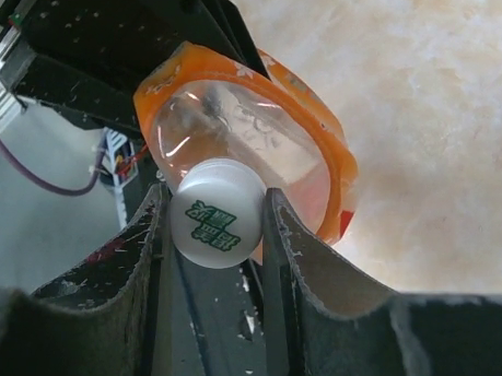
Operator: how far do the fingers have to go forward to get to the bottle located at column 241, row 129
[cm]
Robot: 3.7 cm.
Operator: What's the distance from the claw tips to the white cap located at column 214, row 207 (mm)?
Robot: 17 mm.
